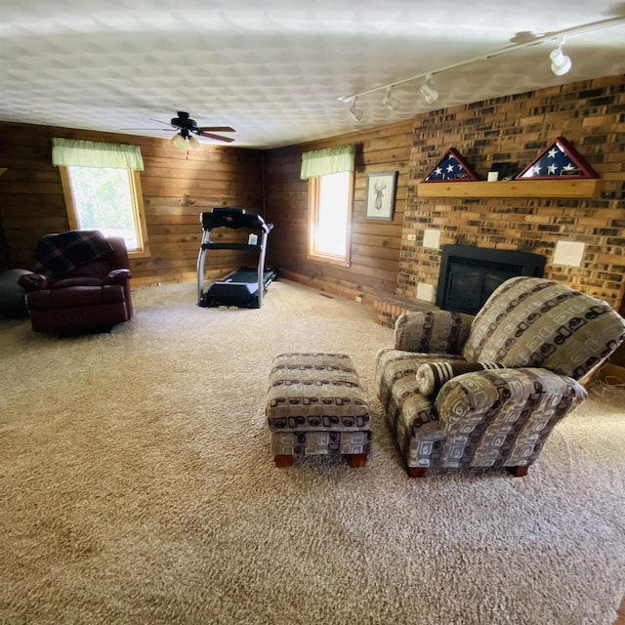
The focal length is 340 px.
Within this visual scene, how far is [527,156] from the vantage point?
2889 millimetres

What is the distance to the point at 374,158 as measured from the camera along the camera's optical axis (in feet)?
14.1

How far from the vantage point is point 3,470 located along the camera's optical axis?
5.77 ft

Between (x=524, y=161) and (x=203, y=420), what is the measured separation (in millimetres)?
3276

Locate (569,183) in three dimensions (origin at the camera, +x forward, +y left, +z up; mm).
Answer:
(2570, -1933, 972)

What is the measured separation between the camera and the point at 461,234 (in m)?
3.43

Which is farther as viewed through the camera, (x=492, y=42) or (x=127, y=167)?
(x=127, y=167)

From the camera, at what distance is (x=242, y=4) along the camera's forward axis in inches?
65.1

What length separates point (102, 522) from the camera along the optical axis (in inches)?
58.8

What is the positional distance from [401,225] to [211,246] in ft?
8.02

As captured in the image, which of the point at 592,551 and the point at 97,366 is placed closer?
the point at 592,551

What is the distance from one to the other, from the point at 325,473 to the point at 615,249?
2626 millimetres

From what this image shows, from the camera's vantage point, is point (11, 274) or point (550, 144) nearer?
point (550, 144)

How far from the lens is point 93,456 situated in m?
1.87

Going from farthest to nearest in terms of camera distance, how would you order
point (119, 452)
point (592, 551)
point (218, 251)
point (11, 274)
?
1. point (218, 251)
2. point (11, 274)
3. point (119, 452)
4. point (592, 551)

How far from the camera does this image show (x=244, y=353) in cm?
317

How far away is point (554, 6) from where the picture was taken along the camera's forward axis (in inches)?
63.4

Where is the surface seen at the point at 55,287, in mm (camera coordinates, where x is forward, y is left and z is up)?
(3459, 2601, 252)

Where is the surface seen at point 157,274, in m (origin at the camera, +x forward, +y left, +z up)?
(5.48, 2.48, 0.60)

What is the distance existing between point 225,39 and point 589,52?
2.19 metres

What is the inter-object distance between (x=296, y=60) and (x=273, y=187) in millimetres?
3830

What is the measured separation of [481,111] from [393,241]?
1.60 metres

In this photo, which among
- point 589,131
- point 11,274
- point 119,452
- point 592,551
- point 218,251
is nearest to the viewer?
point 592,551
